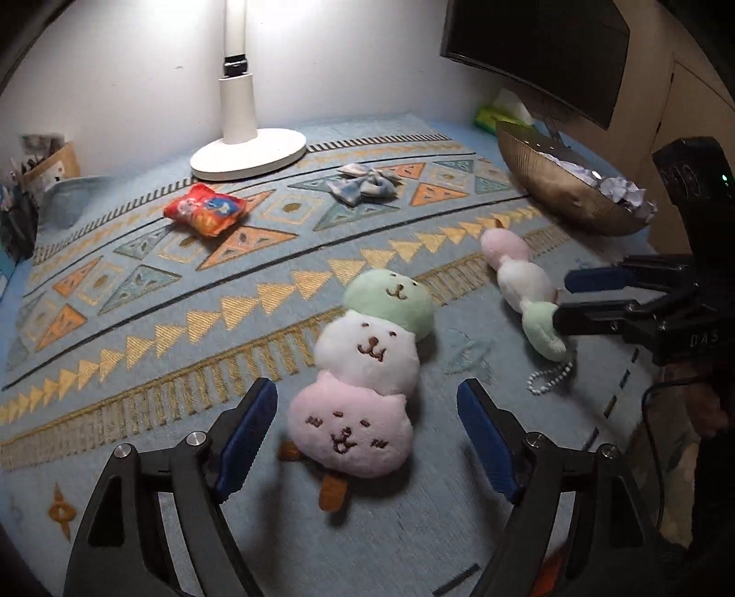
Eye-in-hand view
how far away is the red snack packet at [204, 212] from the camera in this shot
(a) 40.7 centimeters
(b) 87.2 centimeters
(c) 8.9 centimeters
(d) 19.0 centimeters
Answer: (d) 19.0 centimeters
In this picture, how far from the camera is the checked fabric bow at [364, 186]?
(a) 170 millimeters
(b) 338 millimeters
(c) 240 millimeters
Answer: (c) 240 millimeters
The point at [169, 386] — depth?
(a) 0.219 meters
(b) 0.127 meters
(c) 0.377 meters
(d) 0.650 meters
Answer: (b) 0.127 meters
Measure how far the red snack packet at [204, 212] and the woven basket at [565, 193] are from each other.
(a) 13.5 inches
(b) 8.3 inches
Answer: (a) 13.5 inches
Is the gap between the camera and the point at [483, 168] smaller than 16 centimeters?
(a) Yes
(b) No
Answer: (b) No
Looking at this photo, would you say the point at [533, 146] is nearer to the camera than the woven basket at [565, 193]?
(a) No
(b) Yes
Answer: (a) No
